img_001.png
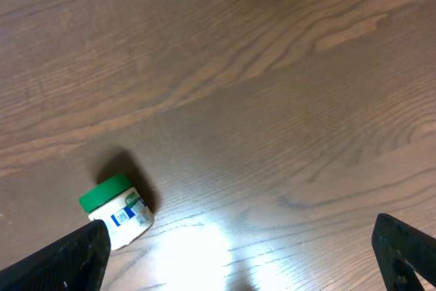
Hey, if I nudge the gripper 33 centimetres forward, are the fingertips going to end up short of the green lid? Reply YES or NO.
NO
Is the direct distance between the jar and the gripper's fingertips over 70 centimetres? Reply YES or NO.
NO
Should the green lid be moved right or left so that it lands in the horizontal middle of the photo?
right
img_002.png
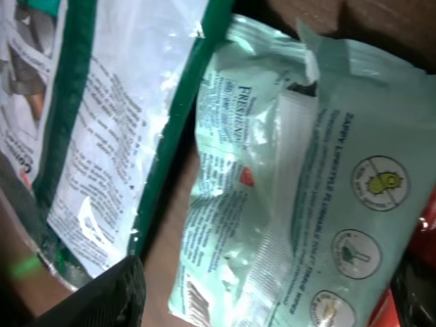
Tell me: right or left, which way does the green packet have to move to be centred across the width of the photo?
left
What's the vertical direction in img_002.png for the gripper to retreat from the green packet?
down
